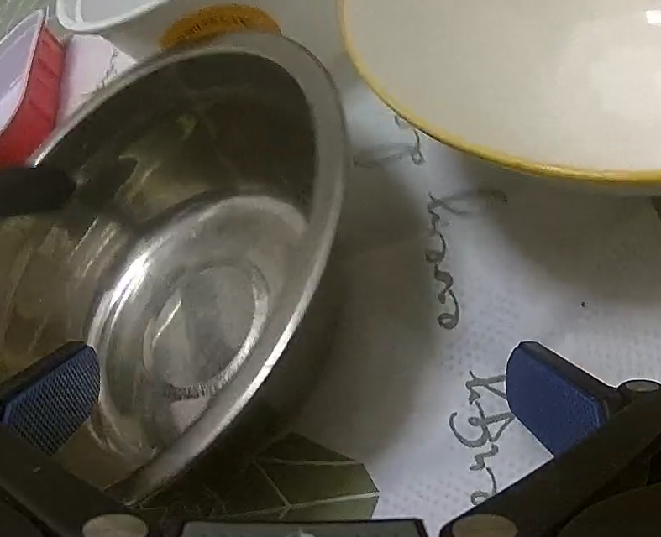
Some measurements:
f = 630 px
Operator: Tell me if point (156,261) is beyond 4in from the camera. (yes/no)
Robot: Yes.
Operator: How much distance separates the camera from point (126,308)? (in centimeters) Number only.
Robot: 21.1
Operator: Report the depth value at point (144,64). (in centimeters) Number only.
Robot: 19.9
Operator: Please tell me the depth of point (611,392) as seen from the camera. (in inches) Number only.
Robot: 3.7
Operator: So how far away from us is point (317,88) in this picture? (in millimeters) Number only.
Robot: 151
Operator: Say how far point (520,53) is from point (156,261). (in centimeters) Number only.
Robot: 14.0
